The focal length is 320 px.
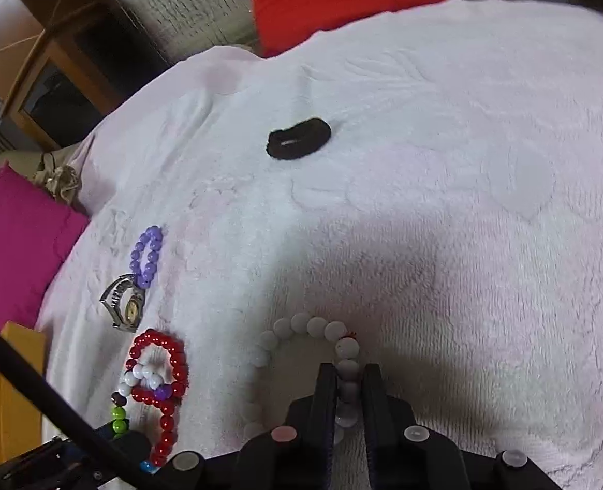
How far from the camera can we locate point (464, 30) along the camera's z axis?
0.875 ft

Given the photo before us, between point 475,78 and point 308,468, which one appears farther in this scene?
point 475,78

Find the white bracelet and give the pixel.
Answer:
(310, 329)

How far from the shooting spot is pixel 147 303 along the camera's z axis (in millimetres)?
231

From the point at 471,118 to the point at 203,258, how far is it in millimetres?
199

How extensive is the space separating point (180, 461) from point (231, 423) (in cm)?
8.5

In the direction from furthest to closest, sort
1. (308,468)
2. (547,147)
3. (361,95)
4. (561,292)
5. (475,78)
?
(361,95)
(475,78)
(547,147)
(561,292)
(308,468)

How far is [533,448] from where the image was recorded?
0.075 meters

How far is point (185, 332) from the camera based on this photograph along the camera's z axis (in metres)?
0.187

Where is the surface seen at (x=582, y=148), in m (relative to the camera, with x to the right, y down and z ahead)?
(0.159, -0.066, 0.127)

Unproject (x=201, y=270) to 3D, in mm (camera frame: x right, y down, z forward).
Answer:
(-68, 16, 209)

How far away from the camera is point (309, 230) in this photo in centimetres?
17.9

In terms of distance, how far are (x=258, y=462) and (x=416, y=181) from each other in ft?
0.491

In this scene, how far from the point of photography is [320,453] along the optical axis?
2.68 inches

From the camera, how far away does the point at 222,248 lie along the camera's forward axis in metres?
0.209

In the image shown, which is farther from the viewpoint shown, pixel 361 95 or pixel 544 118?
pixel 361 95

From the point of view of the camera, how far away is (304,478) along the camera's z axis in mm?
63

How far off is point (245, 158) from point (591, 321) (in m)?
0.266
